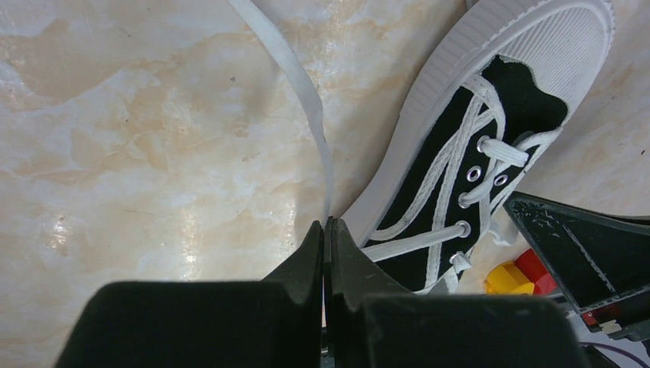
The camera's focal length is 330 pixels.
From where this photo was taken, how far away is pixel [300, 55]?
16.0 cm
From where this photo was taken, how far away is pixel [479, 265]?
36.2 cm
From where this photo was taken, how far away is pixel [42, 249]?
18.1 cm
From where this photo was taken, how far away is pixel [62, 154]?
15.4 cm
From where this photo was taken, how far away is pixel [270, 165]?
19.4 cm
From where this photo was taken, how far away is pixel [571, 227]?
21.2 cm
